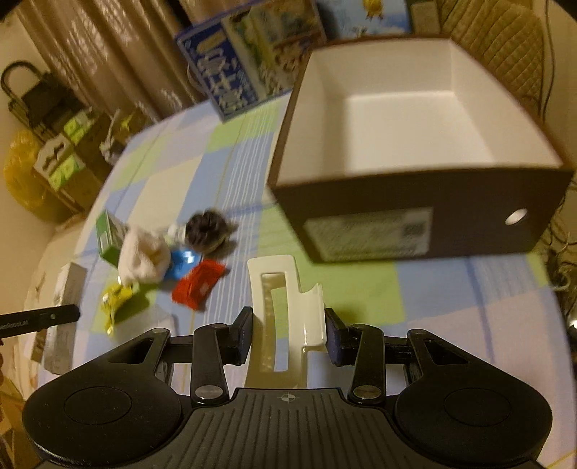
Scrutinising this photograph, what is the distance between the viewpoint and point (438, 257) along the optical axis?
0.233 metres

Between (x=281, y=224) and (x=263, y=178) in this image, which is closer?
(x=281, y=224)

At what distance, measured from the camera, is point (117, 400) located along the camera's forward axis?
4.7 cm

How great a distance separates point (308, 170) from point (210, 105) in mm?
515

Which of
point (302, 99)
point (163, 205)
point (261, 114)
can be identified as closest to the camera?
point (302, 99)

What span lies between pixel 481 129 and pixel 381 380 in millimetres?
397

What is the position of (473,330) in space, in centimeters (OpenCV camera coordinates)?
(16.4, 7.1, 19.0)

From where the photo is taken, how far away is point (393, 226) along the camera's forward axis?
0.671ft

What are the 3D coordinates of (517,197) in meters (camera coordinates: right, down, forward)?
(0.173, -0.040, 0.145)

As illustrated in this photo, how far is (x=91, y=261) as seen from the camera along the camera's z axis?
44.7 centimetres

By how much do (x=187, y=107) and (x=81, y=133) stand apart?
2.388 feet

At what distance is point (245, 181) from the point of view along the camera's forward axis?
1.308ft

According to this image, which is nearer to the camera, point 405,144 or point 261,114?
point 405,144

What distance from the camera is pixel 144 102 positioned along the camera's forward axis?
1.433 meters

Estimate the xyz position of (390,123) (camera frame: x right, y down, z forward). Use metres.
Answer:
(0.158, -0.196, 0.363)

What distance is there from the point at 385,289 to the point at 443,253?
0.218 feet

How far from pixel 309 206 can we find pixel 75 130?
5.464 feet

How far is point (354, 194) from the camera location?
0.183m

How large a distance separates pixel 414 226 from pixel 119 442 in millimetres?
221

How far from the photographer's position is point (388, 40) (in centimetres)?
31.7

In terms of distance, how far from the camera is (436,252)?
226 mm

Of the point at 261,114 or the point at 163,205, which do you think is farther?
the point at 261,114

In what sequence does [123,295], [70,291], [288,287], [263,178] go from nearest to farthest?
[288,287]
[70,291]
[123,295]
[263,178]
